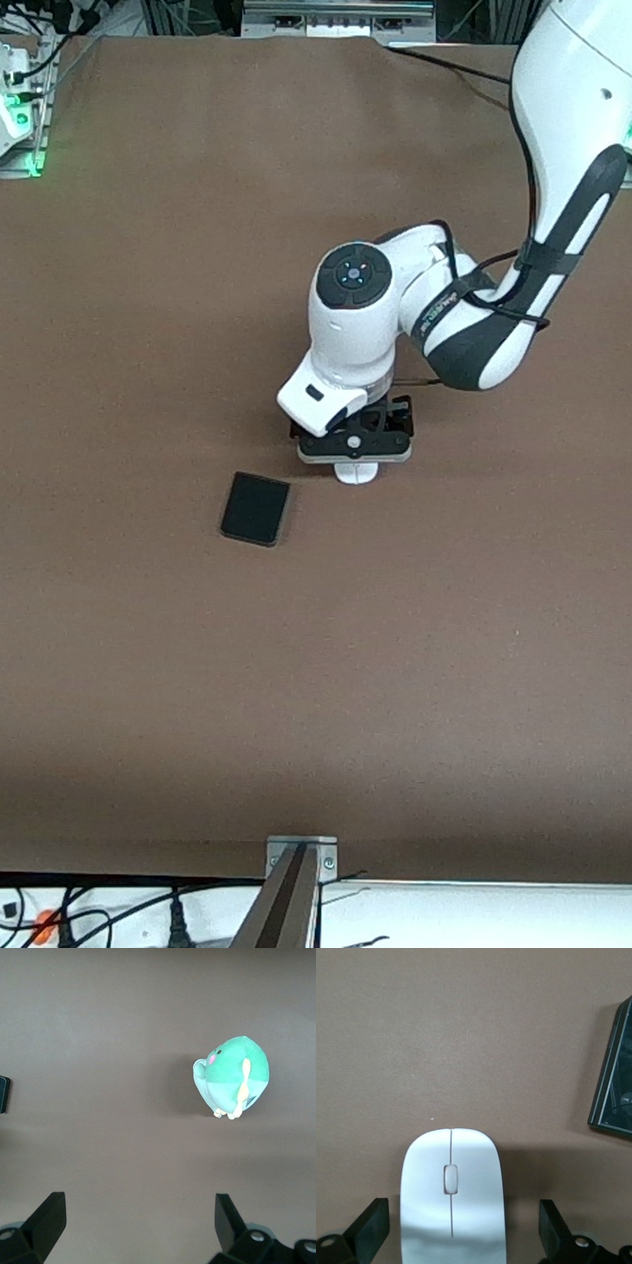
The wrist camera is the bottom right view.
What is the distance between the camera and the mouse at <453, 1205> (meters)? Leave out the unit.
0.138
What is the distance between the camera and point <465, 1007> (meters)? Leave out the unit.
0.160
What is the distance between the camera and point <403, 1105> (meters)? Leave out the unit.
0.161
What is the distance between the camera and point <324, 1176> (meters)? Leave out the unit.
0.163
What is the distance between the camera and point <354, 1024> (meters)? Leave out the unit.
0.162
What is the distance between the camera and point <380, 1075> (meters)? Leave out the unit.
0.162
